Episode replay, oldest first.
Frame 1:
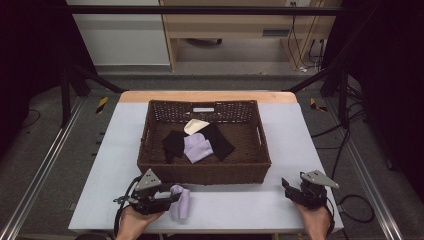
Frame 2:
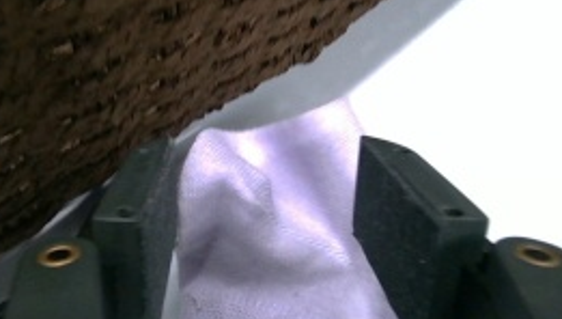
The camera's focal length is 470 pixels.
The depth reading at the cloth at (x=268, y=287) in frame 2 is 12.8 cm.
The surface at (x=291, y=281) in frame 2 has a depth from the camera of 13.2 cm.
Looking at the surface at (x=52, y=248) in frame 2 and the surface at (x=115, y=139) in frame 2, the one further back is the surface at (x=115, y=139) in frame 2.
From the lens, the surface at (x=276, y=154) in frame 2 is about 16.2 cm away.
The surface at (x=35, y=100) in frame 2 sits 9.5 cm from the camera.
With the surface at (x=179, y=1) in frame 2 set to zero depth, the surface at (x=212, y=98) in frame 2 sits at 5.5 cm.
